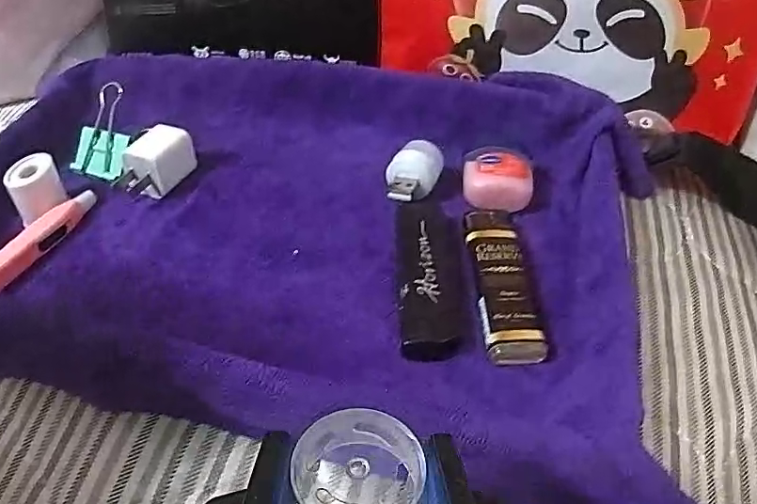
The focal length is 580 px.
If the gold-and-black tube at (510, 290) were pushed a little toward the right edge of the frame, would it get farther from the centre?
yes
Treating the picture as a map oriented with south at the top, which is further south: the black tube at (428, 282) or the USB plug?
the USB plug
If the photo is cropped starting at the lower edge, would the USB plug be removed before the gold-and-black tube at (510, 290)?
no
